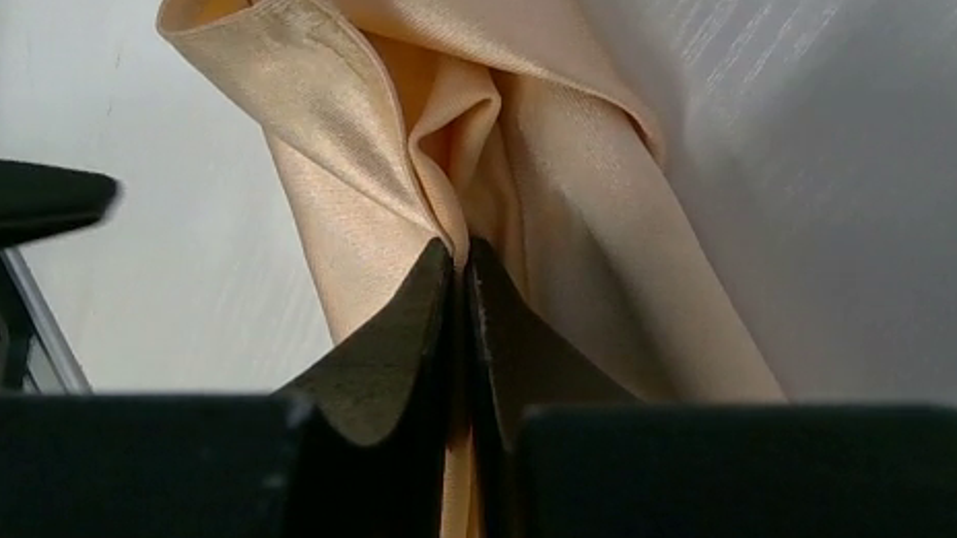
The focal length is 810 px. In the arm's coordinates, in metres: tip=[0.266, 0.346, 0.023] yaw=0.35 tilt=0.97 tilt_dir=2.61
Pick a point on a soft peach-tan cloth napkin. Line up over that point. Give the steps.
Soft peach-tan cloth napkin: pixel (378, 7)
Where the gripper would land: (486, 243)
Gap right in the image ≈ 0.001 m
Gap up in the image ≈ 0.044 m
Image right, in the arm's axes = (cos(yaw), sin(yaw)) = (cos(0.35), sin(0.35)) = (0.939, 0.343)
Image up, in the arm's axes = (-sin(yaw), cos(yaw)) = (-0.343, 0.939)
Move = gap right × image right + gap up × image up = 0.001 × (0.939, 0.343) + 0.044 × (-0.343, 0.939) = (-0.014, 0.042) m
Goal = tip + move = (0.266, 0.346) + (-0.014, 0.042) = (0.252, 0.388) m
Length of the move = √((-0.014)² + 0.042²) = 0.044 m
Already lined up (within 0.02 m)? 0.044 ≥ 0.02, so no
